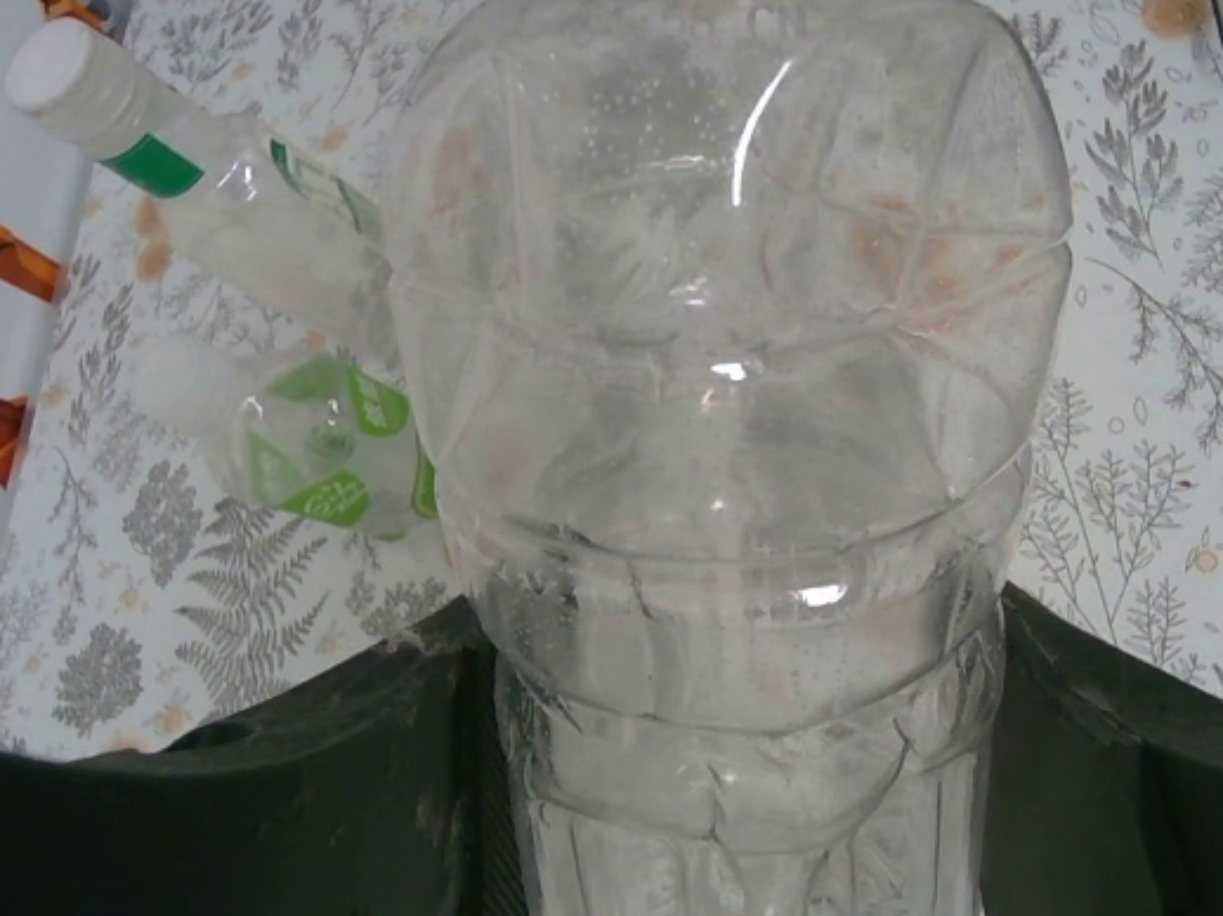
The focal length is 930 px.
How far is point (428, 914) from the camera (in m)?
0.084
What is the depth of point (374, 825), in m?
0.074
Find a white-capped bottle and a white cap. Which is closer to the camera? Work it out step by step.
White-capped bottle: at (308, 435), depth ≈ 36.1 cm
White cap: at (192, 385), depth ≈ 32.8 cm
Comparison: 32.8 < 36.1
Answer: white cap
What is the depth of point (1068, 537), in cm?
36.6
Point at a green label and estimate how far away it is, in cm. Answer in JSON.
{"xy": [154, 168], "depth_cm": 35.6}
